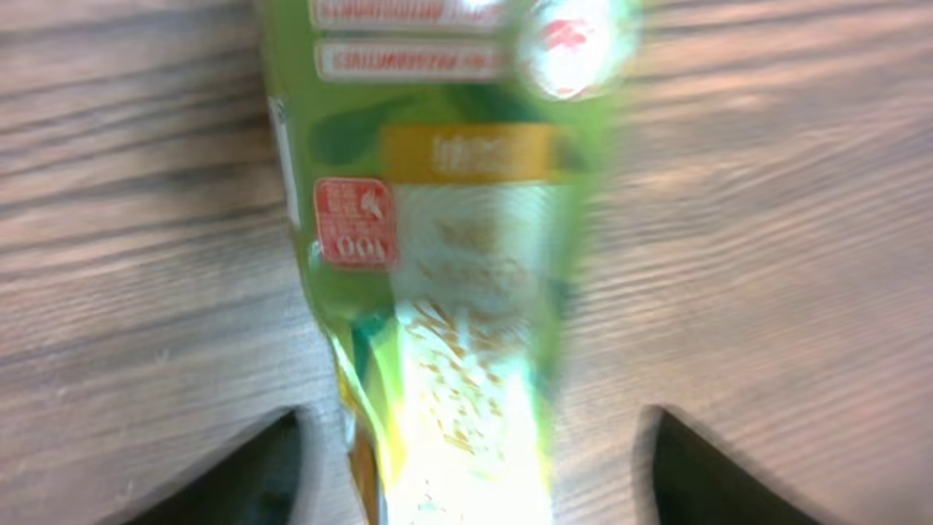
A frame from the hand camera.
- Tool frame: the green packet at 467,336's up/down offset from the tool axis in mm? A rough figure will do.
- 24 millimetres up
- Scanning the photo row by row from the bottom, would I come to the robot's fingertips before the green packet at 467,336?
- yes
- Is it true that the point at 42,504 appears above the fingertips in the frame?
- no
